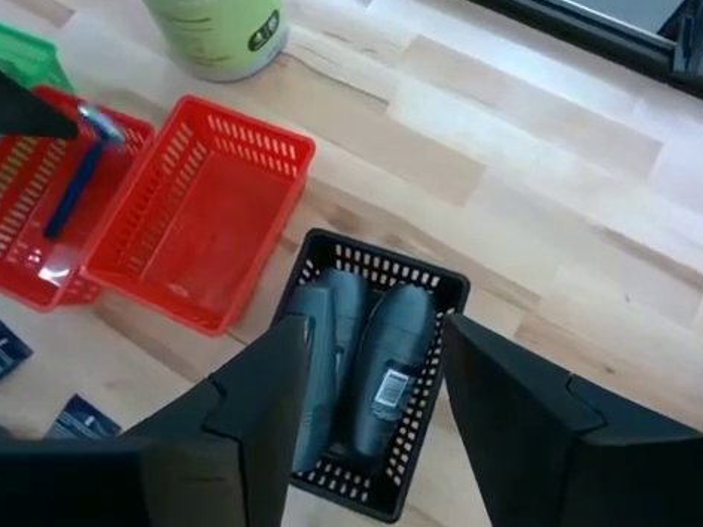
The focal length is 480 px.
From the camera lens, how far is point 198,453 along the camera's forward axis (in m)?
0.046

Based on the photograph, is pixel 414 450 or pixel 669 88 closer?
pixel 414 450

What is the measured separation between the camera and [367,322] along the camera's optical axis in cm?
32.9

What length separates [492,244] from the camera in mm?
375

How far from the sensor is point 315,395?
11.04 inches

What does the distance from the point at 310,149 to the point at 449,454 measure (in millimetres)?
231

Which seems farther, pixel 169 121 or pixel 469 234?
pixel 469 234

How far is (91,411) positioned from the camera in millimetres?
349

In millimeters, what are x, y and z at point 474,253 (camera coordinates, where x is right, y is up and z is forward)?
(93, 7, 374)

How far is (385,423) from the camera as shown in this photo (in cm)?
31.2

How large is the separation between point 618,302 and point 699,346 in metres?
0.060

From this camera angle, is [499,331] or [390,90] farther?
[390,90]

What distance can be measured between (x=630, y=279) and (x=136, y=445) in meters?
0.395

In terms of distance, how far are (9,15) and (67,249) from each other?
263 millimetres

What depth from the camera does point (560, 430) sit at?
0.069m

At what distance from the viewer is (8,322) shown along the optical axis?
1.224ft

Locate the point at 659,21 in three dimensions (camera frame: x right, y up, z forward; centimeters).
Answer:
(26.7, 21.0, 42.4)

